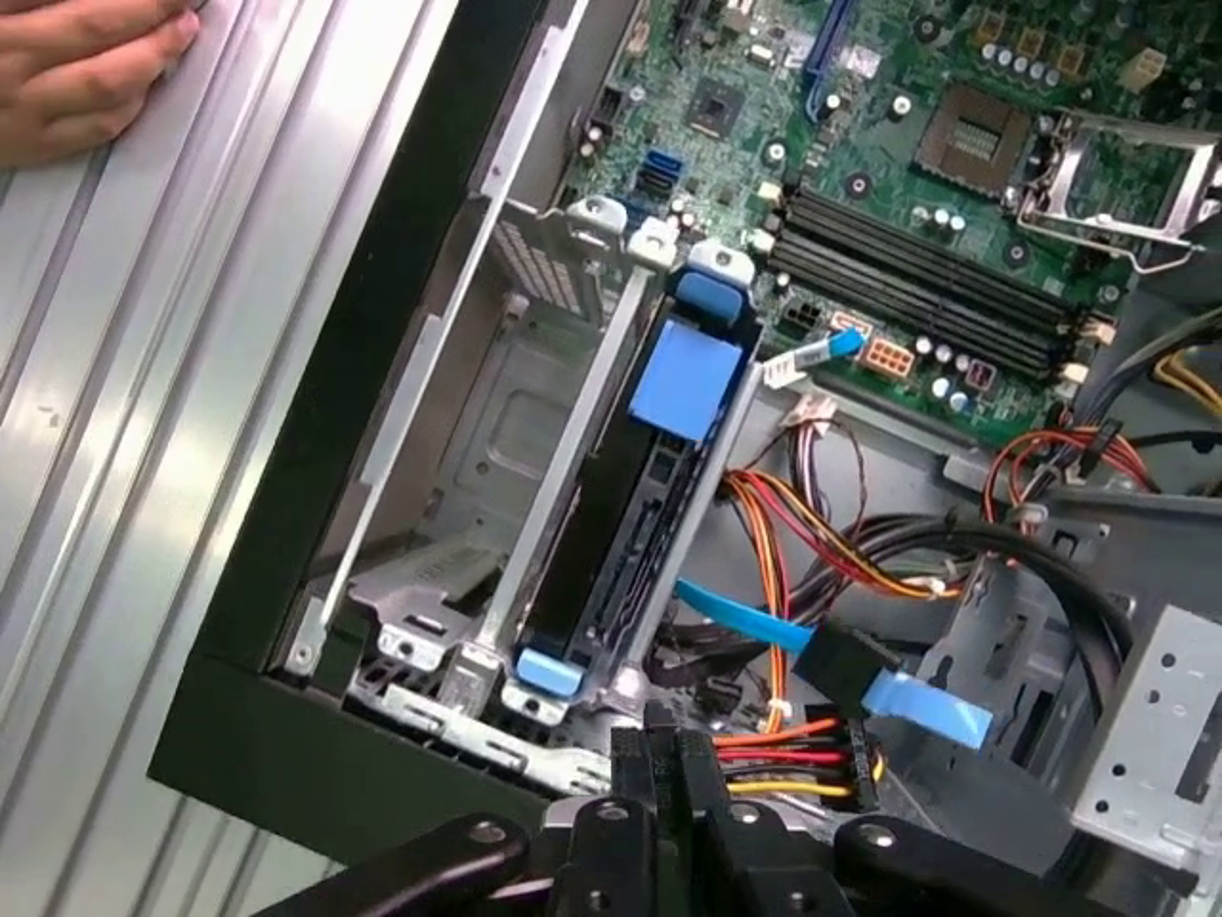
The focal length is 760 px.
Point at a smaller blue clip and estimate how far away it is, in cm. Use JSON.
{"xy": [550, 671], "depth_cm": 19.1}
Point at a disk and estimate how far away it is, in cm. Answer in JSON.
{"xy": [661, 486], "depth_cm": 19.8}
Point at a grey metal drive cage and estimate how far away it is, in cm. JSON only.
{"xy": [501, 440], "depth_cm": 34.9}
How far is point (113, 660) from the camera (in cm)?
36.1
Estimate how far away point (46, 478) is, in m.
0.359
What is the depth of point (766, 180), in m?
0.330
